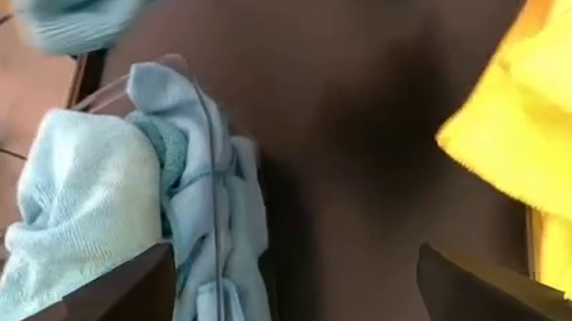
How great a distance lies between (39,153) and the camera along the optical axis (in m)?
0.301

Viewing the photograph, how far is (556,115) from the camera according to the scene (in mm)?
168

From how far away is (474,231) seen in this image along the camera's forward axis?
10.70 inches

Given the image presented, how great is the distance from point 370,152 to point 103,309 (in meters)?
0.279

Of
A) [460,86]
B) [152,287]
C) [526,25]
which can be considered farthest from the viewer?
[460,86]

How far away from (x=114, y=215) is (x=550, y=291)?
21.8 centimetres

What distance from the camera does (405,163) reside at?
312mm

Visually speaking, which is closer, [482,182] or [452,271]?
[452,271]

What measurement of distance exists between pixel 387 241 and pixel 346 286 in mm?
41

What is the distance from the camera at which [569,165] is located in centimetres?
16.1

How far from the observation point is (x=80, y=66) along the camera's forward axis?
57.8 centimetres

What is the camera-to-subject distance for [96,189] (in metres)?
0.255

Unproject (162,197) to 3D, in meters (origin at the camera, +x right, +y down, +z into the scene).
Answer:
(-0.079, 0.024, 0.276)

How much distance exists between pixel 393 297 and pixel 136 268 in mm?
225

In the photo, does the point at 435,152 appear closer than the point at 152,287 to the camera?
No

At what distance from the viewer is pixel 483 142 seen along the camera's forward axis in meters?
0.188

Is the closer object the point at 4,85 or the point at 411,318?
the point at 411,318

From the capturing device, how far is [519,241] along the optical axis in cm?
25.8

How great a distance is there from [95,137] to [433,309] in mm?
248

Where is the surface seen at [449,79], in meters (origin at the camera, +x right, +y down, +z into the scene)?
(0.114, -0.056, 0.322)

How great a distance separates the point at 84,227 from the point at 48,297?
0.050 meters

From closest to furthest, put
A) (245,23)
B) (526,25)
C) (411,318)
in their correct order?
(526,25) < (411,318) < (245,23)

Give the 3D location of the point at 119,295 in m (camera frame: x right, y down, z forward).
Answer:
(-0.029, 0.023, 0.073)
